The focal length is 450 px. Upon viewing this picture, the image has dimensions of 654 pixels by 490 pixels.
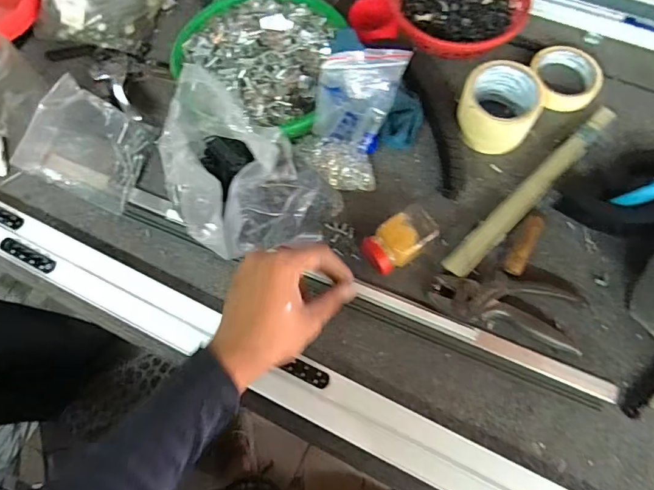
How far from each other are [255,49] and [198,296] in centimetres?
32.9

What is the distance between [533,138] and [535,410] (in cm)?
35.8

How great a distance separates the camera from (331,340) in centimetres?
53.3

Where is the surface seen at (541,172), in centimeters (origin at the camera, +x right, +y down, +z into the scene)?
(28.1, -9.4, 58.1)

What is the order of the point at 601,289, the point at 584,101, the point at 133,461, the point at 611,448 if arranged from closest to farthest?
the point at 133,461 < the point at 611,448 < the point at 601,289 < the point at 584,101

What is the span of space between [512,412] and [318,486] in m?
1.20

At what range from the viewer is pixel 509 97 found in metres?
0.60

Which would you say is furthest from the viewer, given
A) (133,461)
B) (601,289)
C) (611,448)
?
(601,289)

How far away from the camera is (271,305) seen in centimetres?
38.0

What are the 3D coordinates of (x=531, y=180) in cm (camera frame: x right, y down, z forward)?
(26.5, -8.4, 57.3)

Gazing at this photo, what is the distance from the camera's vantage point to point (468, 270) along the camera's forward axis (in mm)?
534

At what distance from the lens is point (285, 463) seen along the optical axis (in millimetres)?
1512

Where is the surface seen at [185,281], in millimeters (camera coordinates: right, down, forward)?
(-180, 46, 577)

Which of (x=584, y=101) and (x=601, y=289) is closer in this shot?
(x=601, y=289)

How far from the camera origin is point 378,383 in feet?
1.69

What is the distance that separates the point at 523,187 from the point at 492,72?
0.16 meters

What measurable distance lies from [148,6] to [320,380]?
0.62 m

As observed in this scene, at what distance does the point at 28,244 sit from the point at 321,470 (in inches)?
49.40

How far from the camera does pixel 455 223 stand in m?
0.59

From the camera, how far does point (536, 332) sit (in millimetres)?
525

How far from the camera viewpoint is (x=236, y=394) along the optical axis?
369 mm

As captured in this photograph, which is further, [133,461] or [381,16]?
[381,16]
